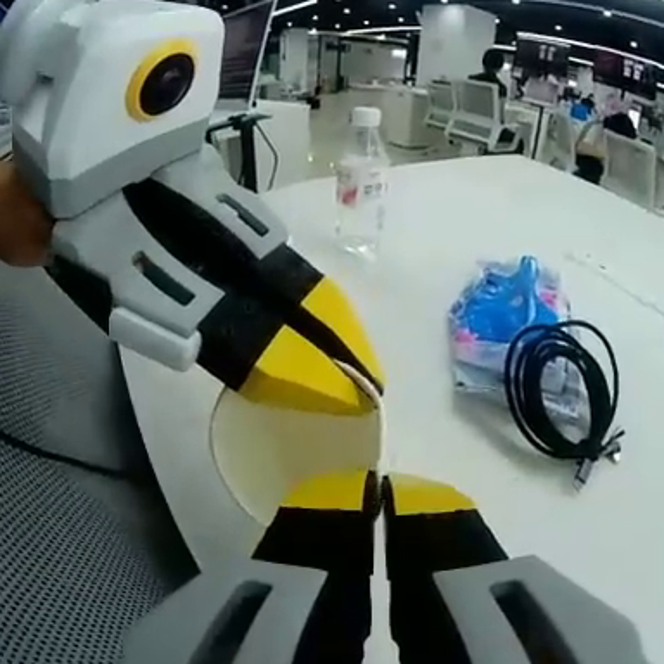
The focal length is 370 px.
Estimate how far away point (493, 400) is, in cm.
28.2
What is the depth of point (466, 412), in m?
0.272
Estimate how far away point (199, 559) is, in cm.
16.3
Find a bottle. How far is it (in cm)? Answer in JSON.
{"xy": [362, 166], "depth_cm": 38.4}
